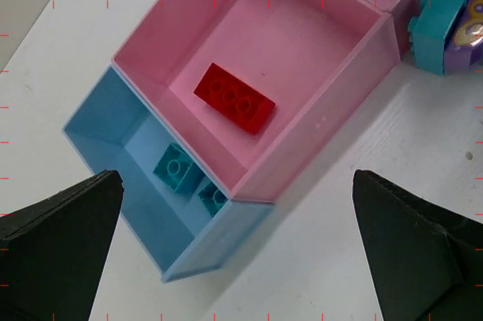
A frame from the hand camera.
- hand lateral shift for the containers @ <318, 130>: right: 0.055 m
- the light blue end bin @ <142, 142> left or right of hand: left
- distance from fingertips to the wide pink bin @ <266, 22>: 0.231 m
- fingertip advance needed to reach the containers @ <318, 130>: 0.096 m
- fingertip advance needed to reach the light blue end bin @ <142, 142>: 0.155 m
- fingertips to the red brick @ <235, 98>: 0.182 m
